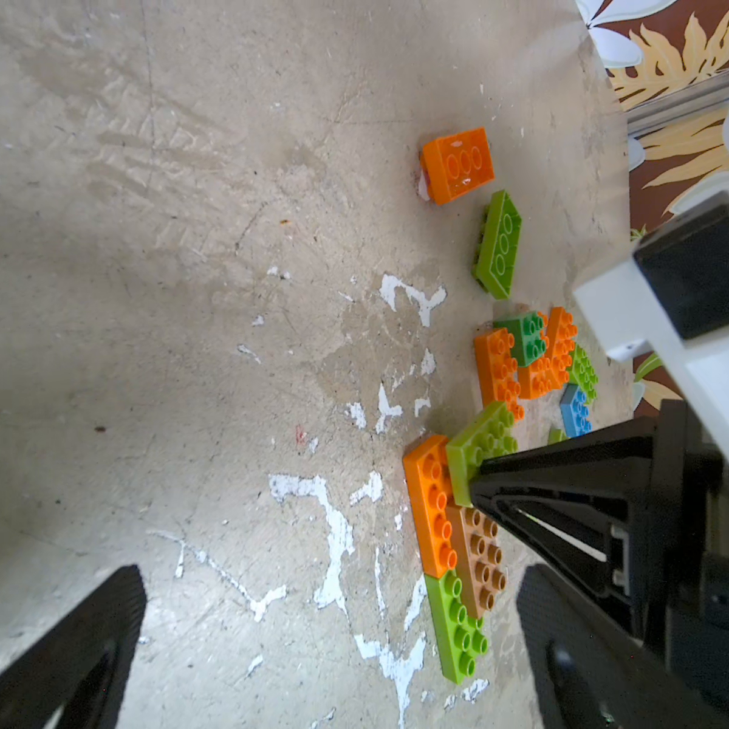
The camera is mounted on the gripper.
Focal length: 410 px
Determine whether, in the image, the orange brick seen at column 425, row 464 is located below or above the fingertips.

Above.

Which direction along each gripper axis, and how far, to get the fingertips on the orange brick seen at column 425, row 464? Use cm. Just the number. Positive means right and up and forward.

[+4.5, -5.2, +10.1]

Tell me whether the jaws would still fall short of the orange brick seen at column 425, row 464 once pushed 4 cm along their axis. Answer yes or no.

Yes.

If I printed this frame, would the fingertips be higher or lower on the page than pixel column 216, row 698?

Higher.

